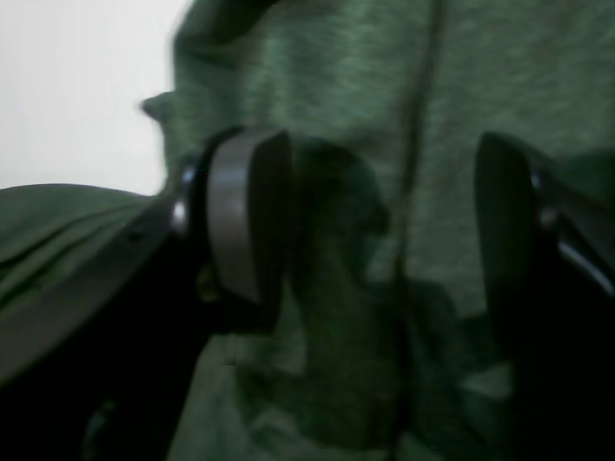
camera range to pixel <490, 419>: 11.4 centimeters
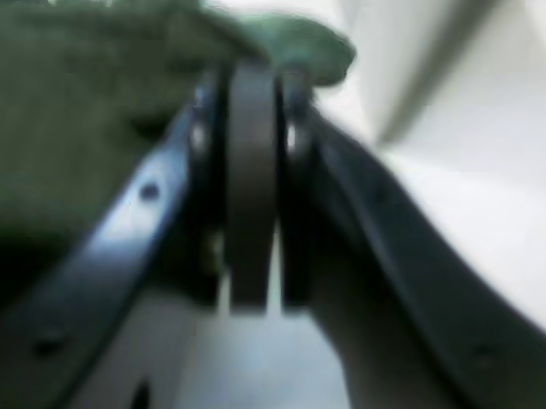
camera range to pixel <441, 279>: 6.8 centimeters
